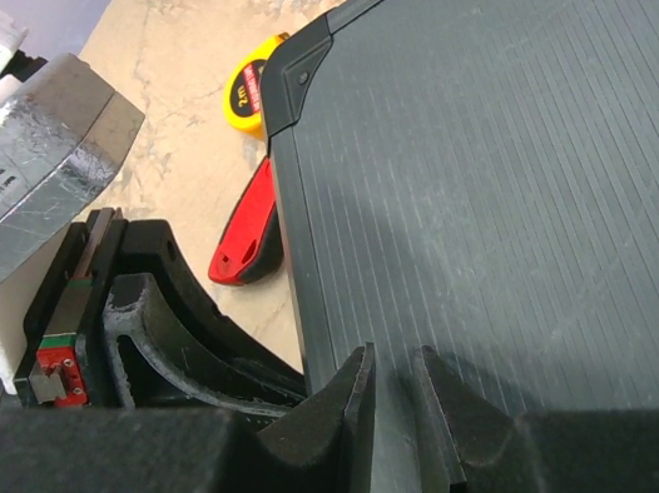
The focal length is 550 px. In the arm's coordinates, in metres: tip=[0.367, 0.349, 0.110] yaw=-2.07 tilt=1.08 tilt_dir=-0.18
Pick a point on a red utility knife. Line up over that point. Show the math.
Red utility knife: pixel (248, 255)
Spot straight below the gripper: (412, 353)
Gap right in the image: about -0.158 m
Gap up in the image: about 0.058 m
Image right, in the arm's axes = (cos(yaw), sin(yaw)) = (cos(-2.07), sin(-2.07)) = (-0.479, -0.878)
Image up, in the arm's axes = (-sin(yaw), cos(yaw)) = (0.878, -0.479)
Move = gap right * image right + gap up * image up = -0.158 * (-0.479, -0.878) + 0.058 * (0.878, -0.479) = (0.127, 0.111) m
Target = tip + move = (0.367, 0.349) + (0.127, 0.111) = (0.494, 0.460) m
Length of the move = sqrt(0.127^2 + 0.111^2) = 0.169 m
Lined up before moving (within 0.02 m)? 0.169 >= 0.02, so no
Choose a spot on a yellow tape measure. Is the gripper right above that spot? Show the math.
Yellow tape measure: pixel (244, 81)
Spot straight below the gripper: (412, 353)
Gap right in the image: about -0.170 m
Gap up in the image: about 0.175 m
Image right, in the arm's axes = (cos(yaw), sin(yaw)) = (cos(-2.07), sin(-2.07)) = (-0.479, -0.878)
Image up, in the arm's axes = (-sin(yaw), cos(yaw)) = (0.878, -0.479)
Move = gap right * image right + gap up * image up = -0.170 * (-0.479, -0.878) + 0.175 * (0.878, -0.479) = (0.235, 0.065) m
Target = tip + move = (0.367, 0.349) + (0.235, 0.065) = (0.602, 0.414) m
Length of the move = sqrt(0.235^2 + 0.065^2) = 0.244 m
Lined up (within 0.02 m)? 0.244 >= 0.02, so no
